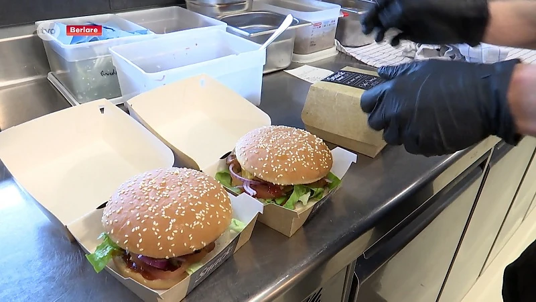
<question>How big is the burger at (162, 225) along its longest side? No need to be exact. Answer in a sentence.</question>
<answer>The longest side of the burger at (162, 225) is approximately 5 in.</answer>
<question>camera to the white plastic tub at (190, 62) distance pls
No need to be exact. Answer in a sentence.</question>
<answer>The camera sees the white plastic tub at (190, 62) at a depth of 35 in.</answer>
<question>Is the width of the kraft paper container at (301, 211) above 3 in?</question>
<answer>Yep</answer>
